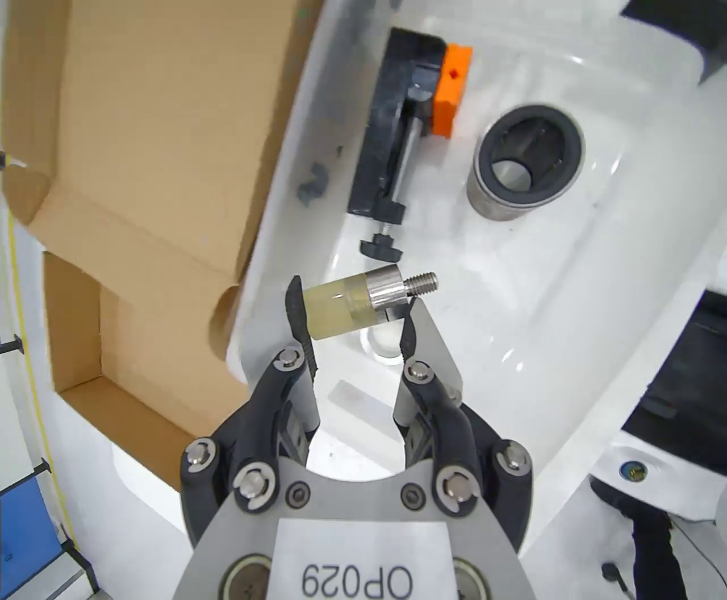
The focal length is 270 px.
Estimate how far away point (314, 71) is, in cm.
13.2
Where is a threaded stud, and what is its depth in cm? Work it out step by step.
Pixel: (341, 307)
Opposite edges: (364, 272), (378, 324)
Size in pixels = √((378 − 364)² + (324 − 272)²) = 54 px
Actual size ≈ 2.6 cm
Depth = focal length × actual size ÷ size in pixels = 270 × 2.6 ÷ 54 = 13.0 cm
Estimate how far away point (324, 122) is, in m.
0.16
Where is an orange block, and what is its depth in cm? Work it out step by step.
Pixel: (452, 97)
Opposite edges: (438, 135), (461, 45)
Size in pixels = √((461 − 438)² + (135 − 45)²) = 93 px
Actual size ≈ 5.4 cm
Depth = focal length × actual size ÷ size in pixels = 270 × 5.4 ÷ 93 = 15.7 cm
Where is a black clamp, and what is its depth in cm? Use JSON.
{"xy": [380, 142], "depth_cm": 16.0}
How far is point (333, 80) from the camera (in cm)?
14.6
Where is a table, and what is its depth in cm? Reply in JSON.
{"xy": [527, 295], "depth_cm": 20.4}
